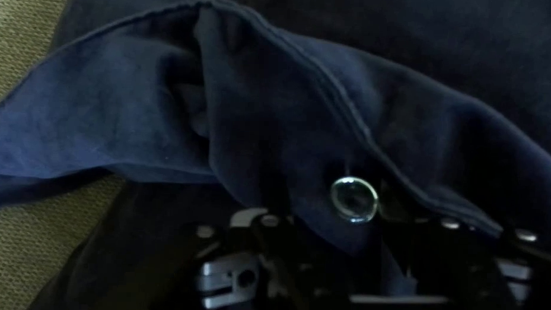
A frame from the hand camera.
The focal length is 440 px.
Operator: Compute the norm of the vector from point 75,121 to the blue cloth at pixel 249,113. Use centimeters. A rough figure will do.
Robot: 8
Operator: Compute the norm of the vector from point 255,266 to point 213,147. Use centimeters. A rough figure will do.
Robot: 7
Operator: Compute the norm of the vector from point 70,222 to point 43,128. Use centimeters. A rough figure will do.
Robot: 10
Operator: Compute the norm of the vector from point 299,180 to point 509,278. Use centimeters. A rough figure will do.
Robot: 7
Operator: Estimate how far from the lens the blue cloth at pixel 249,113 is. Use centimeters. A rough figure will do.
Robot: 17
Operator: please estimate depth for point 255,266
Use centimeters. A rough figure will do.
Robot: 12
